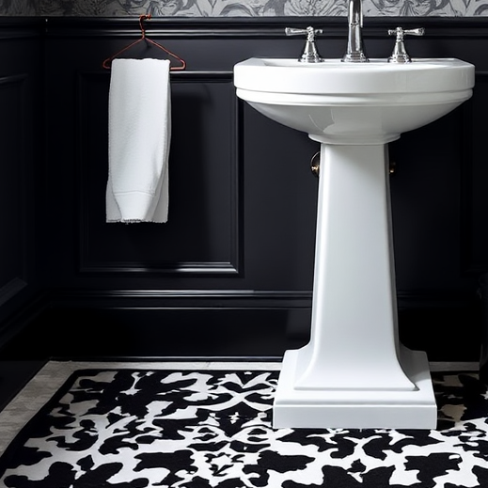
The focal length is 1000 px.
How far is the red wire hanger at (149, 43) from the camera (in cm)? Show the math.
Opposite edges: (103, 61), (186, 61)
True size: about 23.8 cm
Size in pixels = 186 - 103 = 83 px
Distance from the camera = focal length * true size / size in pixels = 1000 * 23.8 / 83 = 286.7 cm
